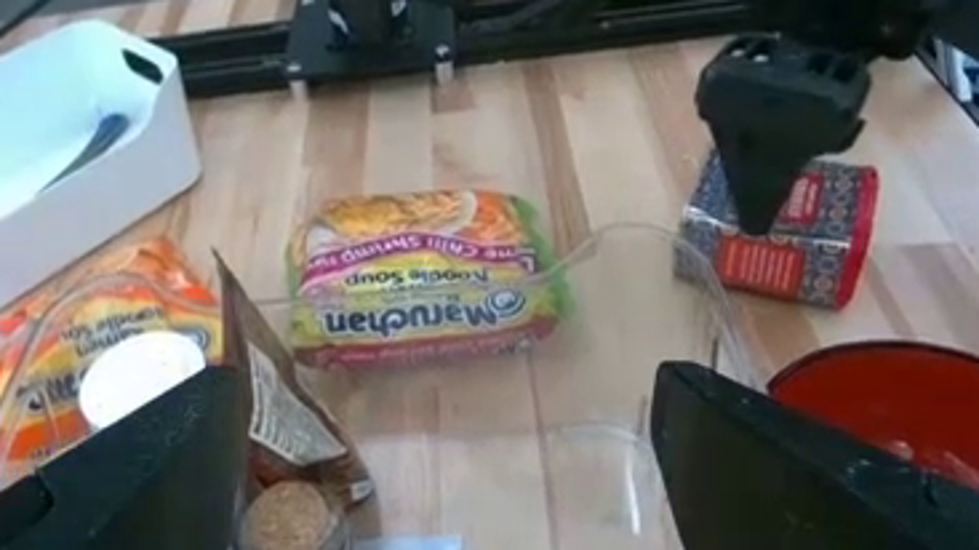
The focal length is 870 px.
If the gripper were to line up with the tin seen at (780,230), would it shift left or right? right
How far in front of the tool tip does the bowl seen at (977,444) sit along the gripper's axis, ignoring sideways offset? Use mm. 167
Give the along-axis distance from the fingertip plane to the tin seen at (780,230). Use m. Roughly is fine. 0.29
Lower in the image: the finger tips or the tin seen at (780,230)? the finger tips
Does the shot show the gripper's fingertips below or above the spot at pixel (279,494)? above
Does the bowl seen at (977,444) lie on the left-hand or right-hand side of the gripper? right
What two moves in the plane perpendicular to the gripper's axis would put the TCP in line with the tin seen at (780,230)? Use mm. 178 to the right, 74 down
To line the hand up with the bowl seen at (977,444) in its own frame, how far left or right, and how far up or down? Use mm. 201 to the right, 112 down
